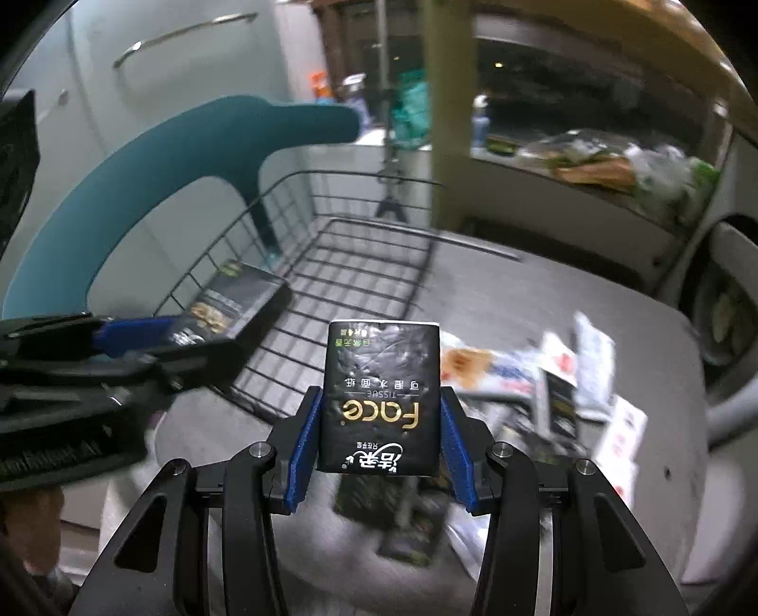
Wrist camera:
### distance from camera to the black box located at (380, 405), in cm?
Around 11.2 cm.

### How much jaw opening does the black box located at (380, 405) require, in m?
Around 0.046 m.

